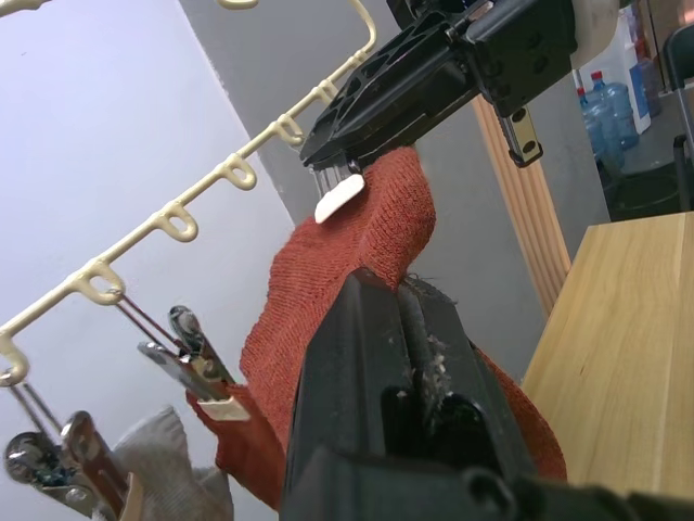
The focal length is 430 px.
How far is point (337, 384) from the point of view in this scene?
6.2 centimetres

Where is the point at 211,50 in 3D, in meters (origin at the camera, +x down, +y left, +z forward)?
(-0.439, 0.274, 0.887)

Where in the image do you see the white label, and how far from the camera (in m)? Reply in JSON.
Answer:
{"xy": [339, 195], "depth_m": 0.136}

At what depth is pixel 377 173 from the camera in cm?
12.6

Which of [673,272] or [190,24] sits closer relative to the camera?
[673,272]

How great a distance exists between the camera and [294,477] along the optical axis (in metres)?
0.061

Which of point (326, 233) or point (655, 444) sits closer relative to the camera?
point (326, 233)

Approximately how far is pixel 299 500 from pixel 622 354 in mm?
405

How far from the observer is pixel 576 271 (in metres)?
0.494

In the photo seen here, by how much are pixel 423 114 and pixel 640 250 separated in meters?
0.441

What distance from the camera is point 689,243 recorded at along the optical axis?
0.425 meters

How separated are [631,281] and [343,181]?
16.45 inches

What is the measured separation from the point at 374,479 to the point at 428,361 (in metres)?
0.021

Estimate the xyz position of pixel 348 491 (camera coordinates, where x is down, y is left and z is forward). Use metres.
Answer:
(0.027, -0.001, 0.051)

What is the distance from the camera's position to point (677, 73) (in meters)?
0.930

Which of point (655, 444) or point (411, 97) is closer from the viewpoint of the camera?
point (411, 97)

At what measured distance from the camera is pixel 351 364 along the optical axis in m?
0.063

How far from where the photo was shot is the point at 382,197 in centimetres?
11.2
